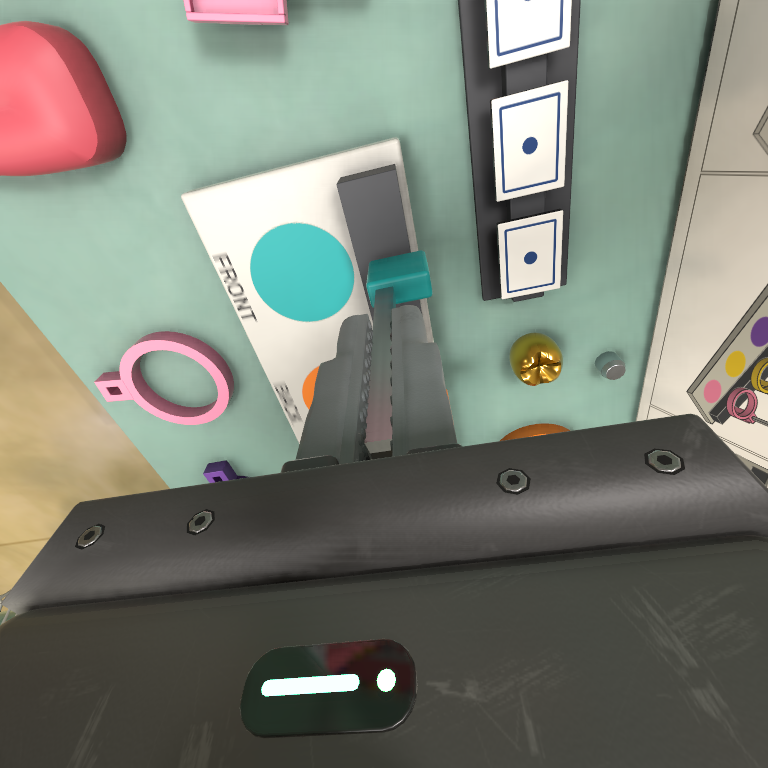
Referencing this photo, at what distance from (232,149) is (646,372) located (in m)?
0.291

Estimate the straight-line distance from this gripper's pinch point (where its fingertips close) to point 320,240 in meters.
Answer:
0.093

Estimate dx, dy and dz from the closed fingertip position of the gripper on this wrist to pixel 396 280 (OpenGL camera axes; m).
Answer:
(0.005, 0.027, -0.025)

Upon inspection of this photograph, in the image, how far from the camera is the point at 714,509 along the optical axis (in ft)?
0.161

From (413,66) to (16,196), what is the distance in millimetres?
221

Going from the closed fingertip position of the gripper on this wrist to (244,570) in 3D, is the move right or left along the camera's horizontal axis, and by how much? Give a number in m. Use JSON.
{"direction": "left", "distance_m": 0.020}

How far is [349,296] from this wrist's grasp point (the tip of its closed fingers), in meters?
0.091

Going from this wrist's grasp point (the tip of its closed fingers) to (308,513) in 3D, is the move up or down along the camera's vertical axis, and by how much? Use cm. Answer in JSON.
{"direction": "down", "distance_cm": 3.9}

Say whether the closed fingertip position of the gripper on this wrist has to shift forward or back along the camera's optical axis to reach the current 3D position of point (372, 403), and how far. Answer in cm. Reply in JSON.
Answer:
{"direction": "back", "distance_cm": 3.9}

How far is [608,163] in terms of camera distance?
0.205 m

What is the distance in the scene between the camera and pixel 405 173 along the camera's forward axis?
0.209m

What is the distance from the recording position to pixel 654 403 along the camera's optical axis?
28.0cm

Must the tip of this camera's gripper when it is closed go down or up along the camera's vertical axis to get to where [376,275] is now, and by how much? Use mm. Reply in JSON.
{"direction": "up", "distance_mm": 31}

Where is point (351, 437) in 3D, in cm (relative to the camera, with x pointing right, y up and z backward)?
(-0.8, -1.3, -9.4)

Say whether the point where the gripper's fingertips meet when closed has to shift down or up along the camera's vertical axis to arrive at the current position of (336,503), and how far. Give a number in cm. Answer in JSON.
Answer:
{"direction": "down", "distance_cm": 3.8}

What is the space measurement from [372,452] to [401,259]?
123 millimetres

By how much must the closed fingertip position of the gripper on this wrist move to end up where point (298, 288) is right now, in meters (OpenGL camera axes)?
(-0.050, 0.036, -0.080)

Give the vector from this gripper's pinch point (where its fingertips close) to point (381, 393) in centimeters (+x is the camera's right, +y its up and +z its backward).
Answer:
(-0.1, -2.2, 3.6)

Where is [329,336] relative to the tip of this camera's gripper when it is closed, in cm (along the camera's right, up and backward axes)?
(-3.5, 1.1, -9.9)

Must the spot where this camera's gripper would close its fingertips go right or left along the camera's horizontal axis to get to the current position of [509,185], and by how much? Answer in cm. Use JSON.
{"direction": "right", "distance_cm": 6.1}
